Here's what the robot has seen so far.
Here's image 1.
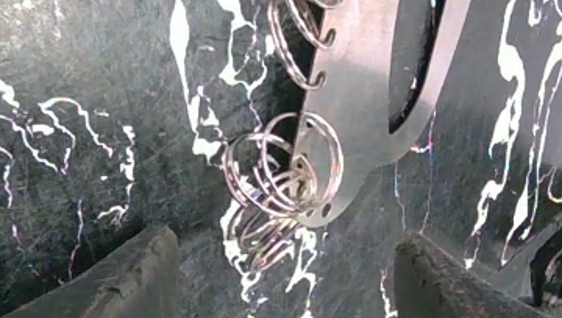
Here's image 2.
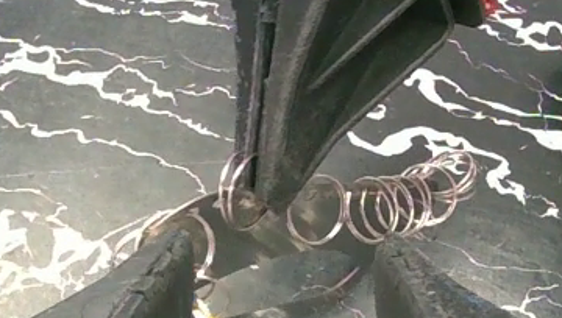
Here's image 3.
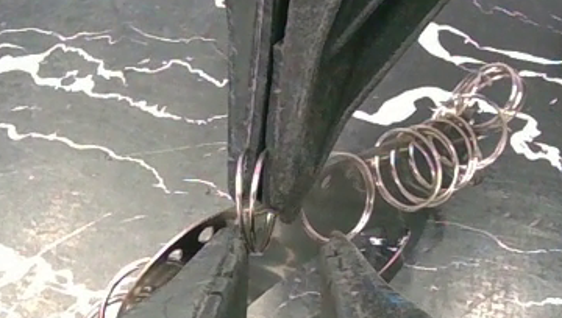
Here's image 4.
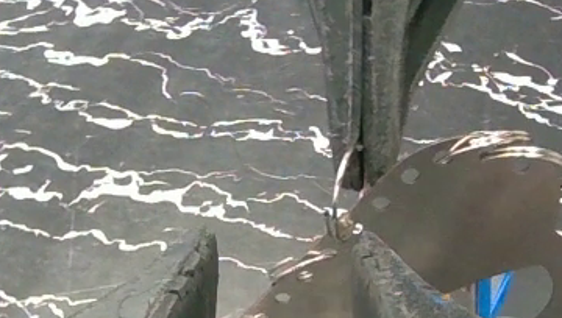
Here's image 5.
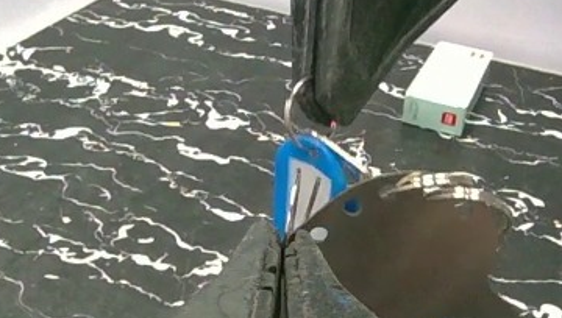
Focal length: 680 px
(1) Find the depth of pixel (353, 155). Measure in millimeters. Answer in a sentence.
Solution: Looking through the camera, pixel (353, 155) is about 580 mm away.
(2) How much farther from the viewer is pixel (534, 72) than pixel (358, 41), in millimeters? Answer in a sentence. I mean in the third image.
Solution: Relative to the camera, pixel (534, 72) is deeper than pixel (358, 41) by 148 mm.
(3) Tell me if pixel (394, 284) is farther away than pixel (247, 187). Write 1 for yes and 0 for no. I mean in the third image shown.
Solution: 1
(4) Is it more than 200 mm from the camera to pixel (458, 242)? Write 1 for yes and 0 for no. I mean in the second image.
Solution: 1
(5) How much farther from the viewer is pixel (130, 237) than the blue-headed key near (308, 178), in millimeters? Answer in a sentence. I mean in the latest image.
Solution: Taking the blue-headed key near (308, 178) as the reference, pixel (130, 237) is farther away by 330 mm.
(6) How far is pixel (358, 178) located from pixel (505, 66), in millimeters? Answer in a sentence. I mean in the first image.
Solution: The estimated distance from pixel (505, 66) to pixel (358, 178) is 90 mm.
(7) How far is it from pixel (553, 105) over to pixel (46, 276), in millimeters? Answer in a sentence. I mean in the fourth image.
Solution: distance from pixel (553, 105) to pixel (46, 276) is roughly 326 mm
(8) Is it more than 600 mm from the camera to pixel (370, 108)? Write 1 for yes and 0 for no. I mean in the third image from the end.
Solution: 0
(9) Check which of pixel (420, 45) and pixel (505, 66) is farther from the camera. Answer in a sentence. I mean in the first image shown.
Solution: Of pixel (420, 45) and pixel (505, 66), the more distant from the viewpoint is pixel (505, 66).
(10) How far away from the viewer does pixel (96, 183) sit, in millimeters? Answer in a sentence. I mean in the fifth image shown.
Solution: Looking through the camera, pixel (96, 183) is about 549 mm away.
